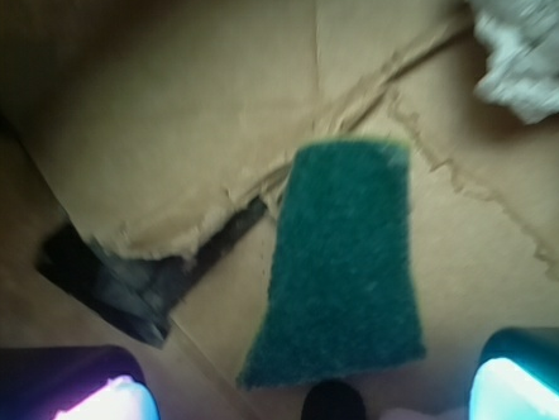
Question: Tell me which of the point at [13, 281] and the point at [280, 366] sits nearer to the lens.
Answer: point at [280, 366]

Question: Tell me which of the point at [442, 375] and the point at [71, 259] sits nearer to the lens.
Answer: point at [442, 375]

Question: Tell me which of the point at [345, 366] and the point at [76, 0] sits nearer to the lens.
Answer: point at [345, 366]

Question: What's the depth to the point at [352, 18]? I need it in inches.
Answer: 5

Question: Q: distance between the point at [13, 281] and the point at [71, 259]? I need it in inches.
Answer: 1

